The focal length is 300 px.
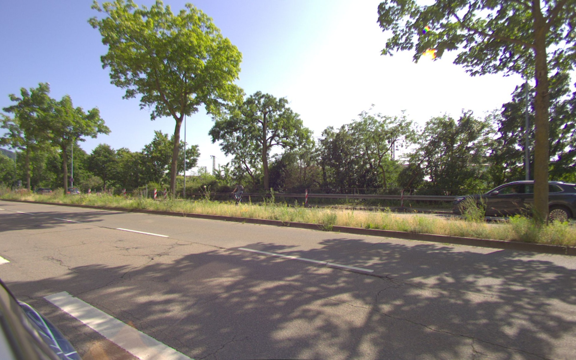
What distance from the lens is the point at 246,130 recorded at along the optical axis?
27.1 metres

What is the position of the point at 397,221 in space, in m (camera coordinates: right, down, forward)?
(3.14, 1.14, 8.25)

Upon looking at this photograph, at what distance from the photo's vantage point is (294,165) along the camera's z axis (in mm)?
32927

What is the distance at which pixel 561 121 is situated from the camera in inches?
707

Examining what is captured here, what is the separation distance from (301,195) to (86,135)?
19.1m

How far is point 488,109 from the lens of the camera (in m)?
23.0

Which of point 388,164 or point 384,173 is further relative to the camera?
point 384,173

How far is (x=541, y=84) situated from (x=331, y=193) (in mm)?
19612

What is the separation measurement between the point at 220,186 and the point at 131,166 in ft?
75.0

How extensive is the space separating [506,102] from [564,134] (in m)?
4.51

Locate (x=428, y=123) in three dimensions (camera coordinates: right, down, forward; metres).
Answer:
(11.89, -4.44, 24.57)

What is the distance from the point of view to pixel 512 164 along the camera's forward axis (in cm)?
1906

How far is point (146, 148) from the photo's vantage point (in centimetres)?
4488

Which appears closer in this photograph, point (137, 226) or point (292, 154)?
point (137, 226)

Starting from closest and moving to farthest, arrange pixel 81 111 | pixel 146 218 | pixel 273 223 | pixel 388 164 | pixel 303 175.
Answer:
pixel 273 223, pixel 146 218, pixel 388 164, pixel 81 111, pixel 303 175

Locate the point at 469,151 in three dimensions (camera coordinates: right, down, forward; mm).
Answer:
(12640, -1851, 20389)

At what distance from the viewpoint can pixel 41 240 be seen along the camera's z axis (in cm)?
818

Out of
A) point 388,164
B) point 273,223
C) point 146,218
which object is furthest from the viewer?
point 388,164

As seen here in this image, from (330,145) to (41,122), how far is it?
23269mm

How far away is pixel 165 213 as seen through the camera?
13.9 metres

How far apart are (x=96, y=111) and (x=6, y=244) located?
890 inches

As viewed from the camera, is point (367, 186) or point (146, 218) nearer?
point (146, 218)

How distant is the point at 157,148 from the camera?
38.4m
